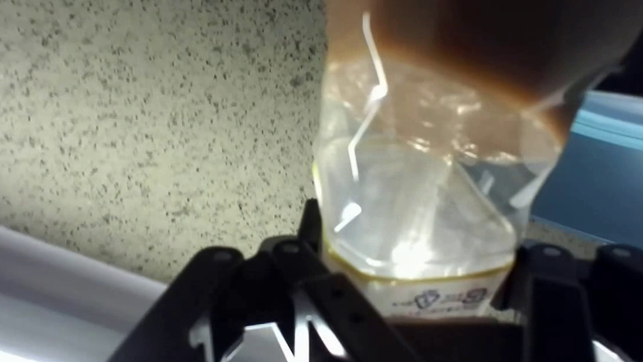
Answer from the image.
how far away is the spot at pixel [106, 316] from the camera in this shot 33 cm.
Is the spot at pixel [32, 78] more distant from the camera than 20 cm? Yep.
What's the distance from my viewpoint to the spot at pixel [302, 97]? 37 cm.
